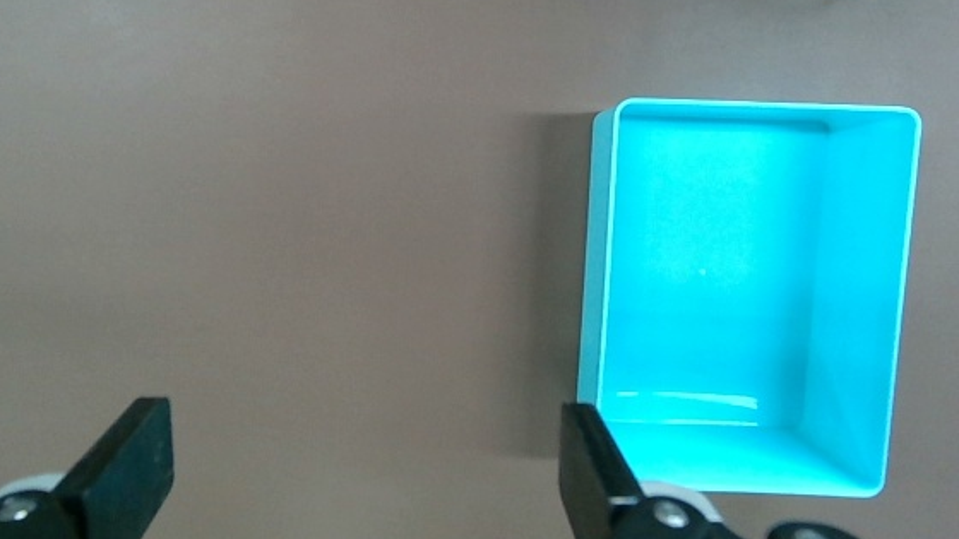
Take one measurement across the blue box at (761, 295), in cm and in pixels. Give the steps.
Physical size ≈ 25.3 cm
Edges: (585, 285), (902, 304)
Size in pixels = √((902 − 585)² + (304 − 285)²) = 318 px
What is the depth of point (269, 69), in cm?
60.8
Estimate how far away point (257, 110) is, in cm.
61.1
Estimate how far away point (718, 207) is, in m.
0.61
